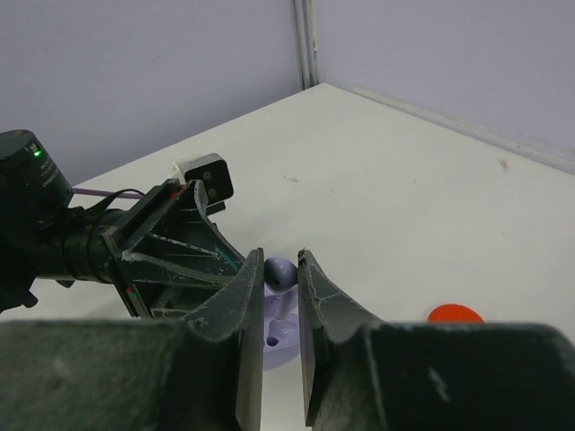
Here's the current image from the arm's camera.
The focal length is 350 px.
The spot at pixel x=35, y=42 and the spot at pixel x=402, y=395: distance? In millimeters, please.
699mm
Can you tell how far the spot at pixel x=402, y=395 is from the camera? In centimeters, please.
3.0cm
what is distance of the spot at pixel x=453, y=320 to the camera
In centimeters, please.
30.5cm
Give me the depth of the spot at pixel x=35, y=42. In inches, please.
21.0in
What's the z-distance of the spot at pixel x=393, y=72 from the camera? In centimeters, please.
62.2cm
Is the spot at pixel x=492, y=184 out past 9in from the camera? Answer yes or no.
yes
